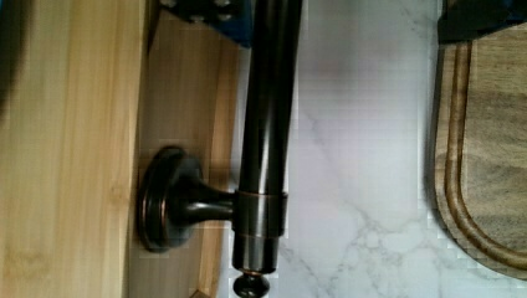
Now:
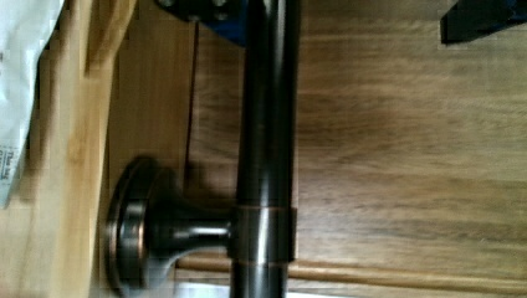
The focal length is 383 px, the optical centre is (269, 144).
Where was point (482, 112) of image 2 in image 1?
out of view
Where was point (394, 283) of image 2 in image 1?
out of view
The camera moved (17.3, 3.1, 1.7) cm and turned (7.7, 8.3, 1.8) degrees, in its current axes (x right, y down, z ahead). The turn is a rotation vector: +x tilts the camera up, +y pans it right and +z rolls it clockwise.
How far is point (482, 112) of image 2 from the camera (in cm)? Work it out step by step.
Same point in image 1: out of view, so can't triangulate
Depth ≈ 20.8 cm
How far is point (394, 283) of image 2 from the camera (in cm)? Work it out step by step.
Same point in image 1: out of view, so can't triangulate
Depth ≈ 20.3 cm
